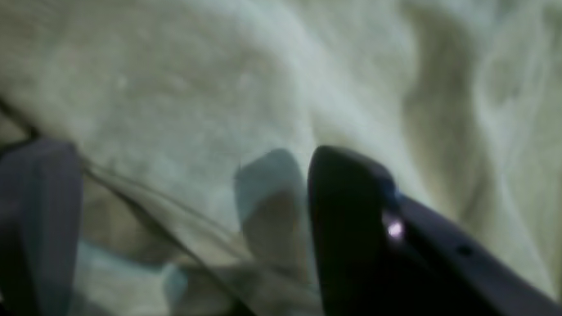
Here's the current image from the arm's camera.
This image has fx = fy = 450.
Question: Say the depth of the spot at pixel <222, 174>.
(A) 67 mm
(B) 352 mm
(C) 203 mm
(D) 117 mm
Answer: (D)

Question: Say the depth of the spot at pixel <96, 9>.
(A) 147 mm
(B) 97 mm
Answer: (B)

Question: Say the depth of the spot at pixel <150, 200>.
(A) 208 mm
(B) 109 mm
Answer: (B)

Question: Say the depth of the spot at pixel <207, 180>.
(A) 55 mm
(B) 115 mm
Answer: (B)

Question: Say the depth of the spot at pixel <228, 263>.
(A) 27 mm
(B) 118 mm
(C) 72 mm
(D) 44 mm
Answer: (B)

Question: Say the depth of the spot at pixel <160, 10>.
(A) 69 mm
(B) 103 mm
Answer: (B)

